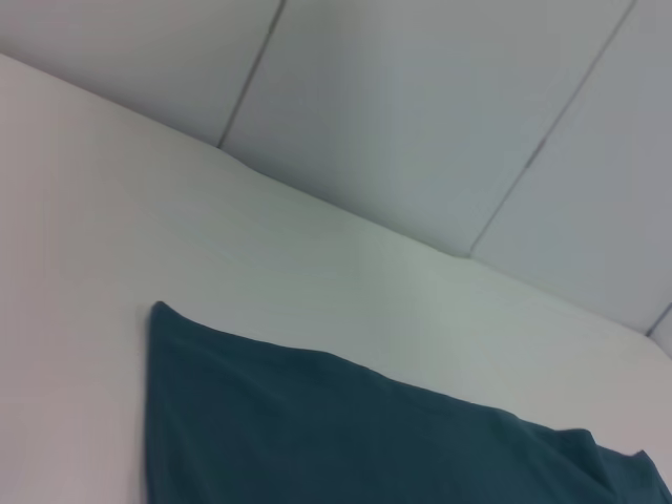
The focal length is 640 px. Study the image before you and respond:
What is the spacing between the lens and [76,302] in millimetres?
420

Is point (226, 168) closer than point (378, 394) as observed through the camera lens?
No

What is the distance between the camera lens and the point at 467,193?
2.908 ft

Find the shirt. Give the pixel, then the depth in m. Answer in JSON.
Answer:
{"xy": [314, 431], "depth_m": 0.417}

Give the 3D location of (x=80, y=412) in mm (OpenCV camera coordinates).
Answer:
(-133, 84, 346)

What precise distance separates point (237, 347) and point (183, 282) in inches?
3.33

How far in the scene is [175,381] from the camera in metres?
0.394

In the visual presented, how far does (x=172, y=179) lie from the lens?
662 millimetres

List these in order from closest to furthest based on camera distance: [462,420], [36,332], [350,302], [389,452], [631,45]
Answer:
[36,332]
[389,452]
[462,420]
[350,302]
[631,45]

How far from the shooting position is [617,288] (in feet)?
3.340

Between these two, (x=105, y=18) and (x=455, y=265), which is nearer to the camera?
(x=105, y=18)

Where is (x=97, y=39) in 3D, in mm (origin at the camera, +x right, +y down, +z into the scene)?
(-258, -242, 719)

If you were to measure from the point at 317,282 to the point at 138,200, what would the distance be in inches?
7.25

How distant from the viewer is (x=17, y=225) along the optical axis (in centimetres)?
46.2

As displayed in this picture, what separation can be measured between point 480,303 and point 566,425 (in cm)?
20.3

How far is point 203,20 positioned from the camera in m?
0.728

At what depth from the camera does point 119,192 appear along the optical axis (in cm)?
57.8

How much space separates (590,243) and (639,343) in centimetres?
18.7
